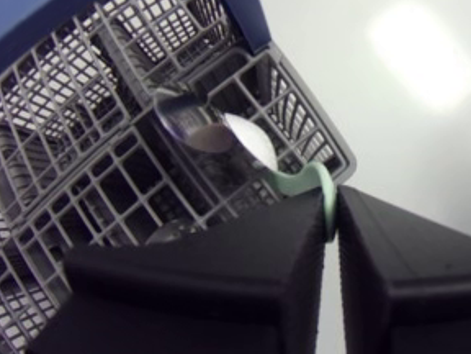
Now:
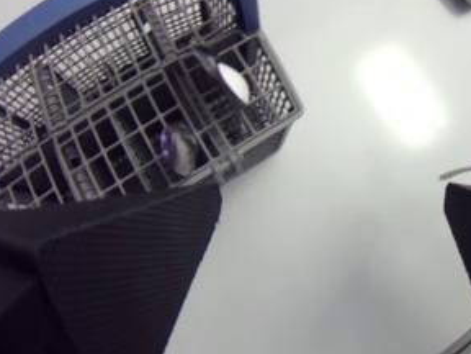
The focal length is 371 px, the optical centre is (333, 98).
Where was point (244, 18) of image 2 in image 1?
[243, 29]
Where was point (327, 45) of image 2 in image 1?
[355, 29]
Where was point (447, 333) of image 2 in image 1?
out of view
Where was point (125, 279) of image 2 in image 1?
on the gripper
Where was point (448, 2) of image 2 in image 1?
out of view
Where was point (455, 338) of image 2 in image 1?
out of view
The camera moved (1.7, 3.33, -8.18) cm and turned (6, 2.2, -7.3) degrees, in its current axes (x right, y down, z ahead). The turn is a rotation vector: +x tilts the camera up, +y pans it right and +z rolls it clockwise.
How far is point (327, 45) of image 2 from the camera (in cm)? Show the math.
Match in image 1: (355, 29)
Lens distortion: small
With the camera's turn undone = (355, 29) rotated by (-6, -2.2, 7.3) degrees = (347, 71)
Shift in y = 71 - 45 = 26 px
Pixels from centre = 71 - 98 = -27 px
Depth = (focal length × move down - pixels from centre × move ahead) / shift = (371 × 3.33 - (-27) × (-8.18)) / 26 = (1235.43 - 220.86) / 26 = 1014.57 / 26 = 39.0 cm
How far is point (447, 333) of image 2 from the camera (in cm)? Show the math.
Match in image 1: out of view, so can't triangulate
Depth by eye ≈ 31.0 cm
